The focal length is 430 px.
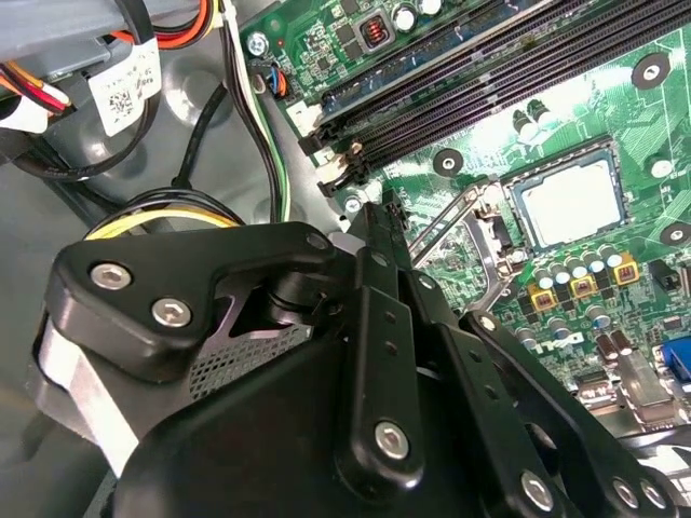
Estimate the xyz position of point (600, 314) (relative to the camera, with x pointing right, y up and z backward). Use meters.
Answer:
(0.126, -0.029, -0.209)

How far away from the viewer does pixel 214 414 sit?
0.200 feet

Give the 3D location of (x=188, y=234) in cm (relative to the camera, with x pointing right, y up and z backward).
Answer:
(-3.4, 0.5, -9.2)

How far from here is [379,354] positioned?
80 mm

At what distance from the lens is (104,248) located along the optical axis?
3.02 inches

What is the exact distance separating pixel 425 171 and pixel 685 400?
17.7cm

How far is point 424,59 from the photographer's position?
12.8cm

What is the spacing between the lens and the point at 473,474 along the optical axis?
2.80 inches

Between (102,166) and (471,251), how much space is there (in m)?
0.153

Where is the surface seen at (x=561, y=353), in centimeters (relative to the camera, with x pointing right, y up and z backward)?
(11.9, -5.3, -23.2)

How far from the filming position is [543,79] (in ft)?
0.493

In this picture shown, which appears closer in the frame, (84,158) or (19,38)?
(19,38)

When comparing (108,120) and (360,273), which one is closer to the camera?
(108,120)

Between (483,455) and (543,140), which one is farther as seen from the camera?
(543,140)

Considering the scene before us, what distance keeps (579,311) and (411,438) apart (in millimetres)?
185

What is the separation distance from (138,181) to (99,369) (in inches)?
6.21

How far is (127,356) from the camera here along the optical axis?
68 mm

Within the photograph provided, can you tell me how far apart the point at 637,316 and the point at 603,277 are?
0.114 ft

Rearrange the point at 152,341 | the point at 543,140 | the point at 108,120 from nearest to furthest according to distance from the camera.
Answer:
1. the point at 152,341
2. the point at 108,120
3. the point at 543,140

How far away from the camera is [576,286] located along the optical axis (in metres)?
0.197

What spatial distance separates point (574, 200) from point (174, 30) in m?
0.159

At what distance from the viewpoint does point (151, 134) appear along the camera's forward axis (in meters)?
0.191

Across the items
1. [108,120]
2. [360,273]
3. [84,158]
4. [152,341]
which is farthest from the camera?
[84,158]
